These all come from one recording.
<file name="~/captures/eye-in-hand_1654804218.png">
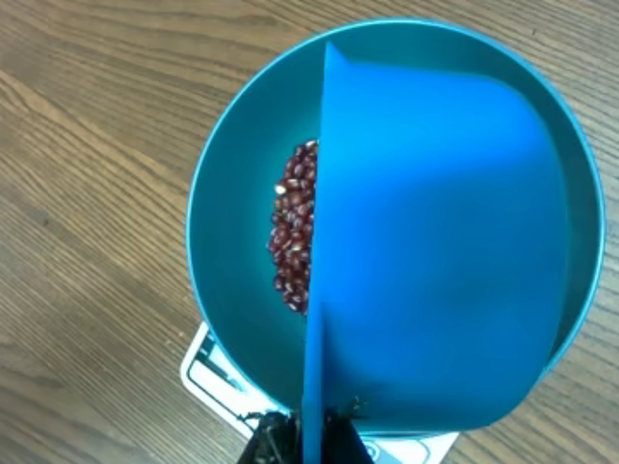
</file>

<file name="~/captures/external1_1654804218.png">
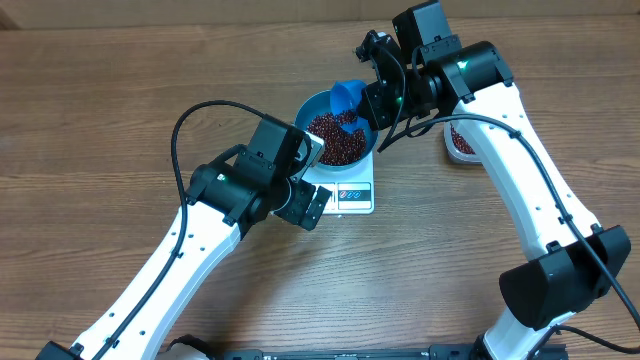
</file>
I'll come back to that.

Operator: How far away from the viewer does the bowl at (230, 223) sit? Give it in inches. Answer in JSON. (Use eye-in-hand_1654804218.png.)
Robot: {"result_in": 10.6}
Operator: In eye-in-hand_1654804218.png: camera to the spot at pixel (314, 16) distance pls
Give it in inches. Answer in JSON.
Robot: {"result_in": 13.6}
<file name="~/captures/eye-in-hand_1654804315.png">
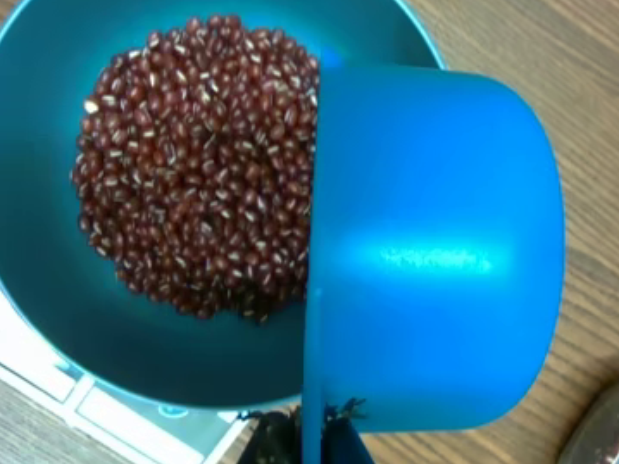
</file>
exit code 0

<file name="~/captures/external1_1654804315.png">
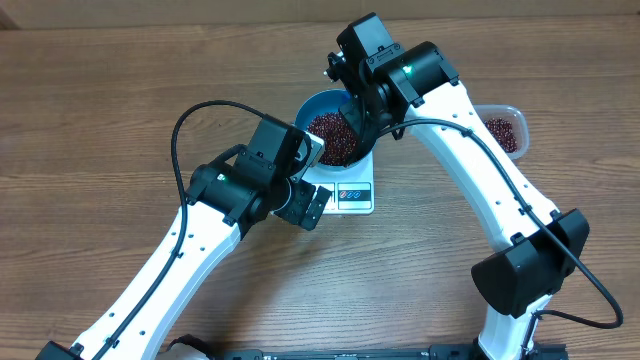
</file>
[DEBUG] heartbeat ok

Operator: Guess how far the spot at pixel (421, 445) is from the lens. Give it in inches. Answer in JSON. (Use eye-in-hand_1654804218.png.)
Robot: {"result_in": 11.2}
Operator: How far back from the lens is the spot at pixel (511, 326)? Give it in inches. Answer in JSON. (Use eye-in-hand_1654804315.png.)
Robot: {"result_in": 4.0}
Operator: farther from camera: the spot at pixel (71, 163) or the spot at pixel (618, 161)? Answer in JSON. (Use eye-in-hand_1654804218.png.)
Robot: {"result": "spot at pixel (71, 163)"}
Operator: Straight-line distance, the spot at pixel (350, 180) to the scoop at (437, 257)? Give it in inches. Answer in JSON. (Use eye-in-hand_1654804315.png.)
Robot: {"result_in": 0.8}
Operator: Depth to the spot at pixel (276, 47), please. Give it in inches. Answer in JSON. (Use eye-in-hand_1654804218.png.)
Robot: {"result_in": 13.8}
